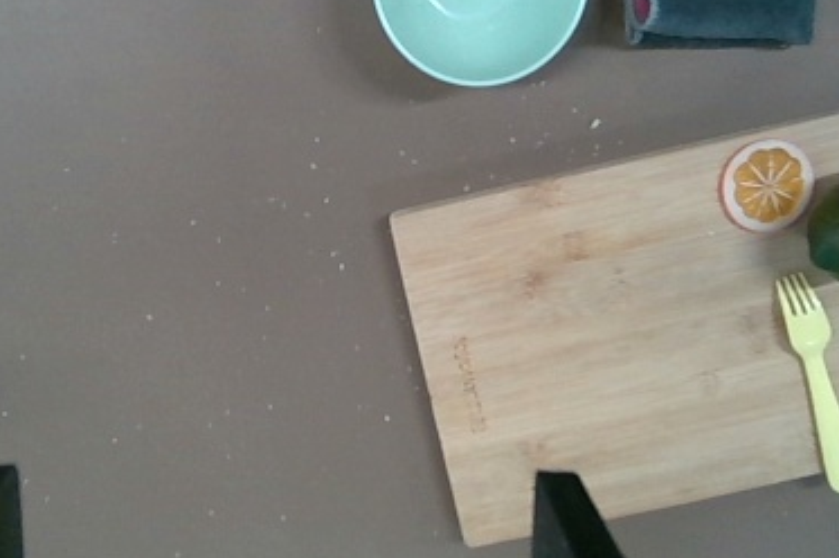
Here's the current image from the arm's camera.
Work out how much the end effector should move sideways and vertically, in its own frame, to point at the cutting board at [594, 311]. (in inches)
It's 6.9 in right and 2.9 in down in the gripper's frame.

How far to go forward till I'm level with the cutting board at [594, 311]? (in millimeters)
The cutting board at [594, 311]: 385 mm.

